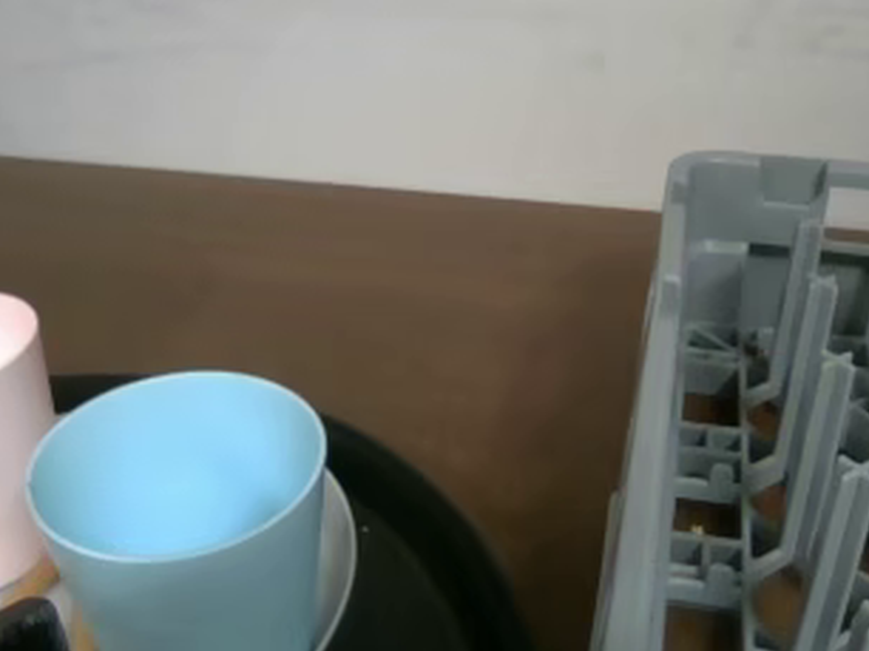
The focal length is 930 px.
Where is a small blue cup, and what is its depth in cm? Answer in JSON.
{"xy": [177, 473], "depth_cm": 27.8}
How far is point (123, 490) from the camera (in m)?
0.267
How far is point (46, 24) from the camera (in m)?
0.642
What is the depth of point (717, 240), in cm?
43.7
